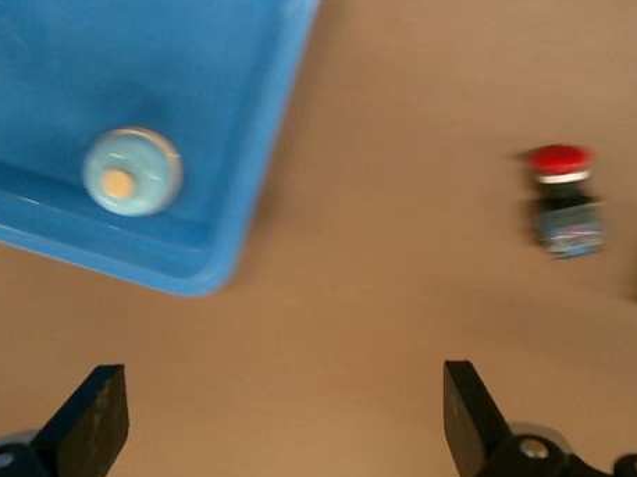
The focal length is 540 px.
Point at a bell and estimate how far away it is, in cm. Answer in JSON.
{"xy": [132, 173], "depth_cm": 36.4}
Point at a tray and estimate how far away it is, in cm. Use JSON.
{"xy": [27, 7], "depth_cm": 37.7}
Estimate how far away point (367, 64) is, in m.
0.387
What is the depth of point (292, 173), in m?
0.408
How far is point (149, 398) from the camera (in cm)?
46.0
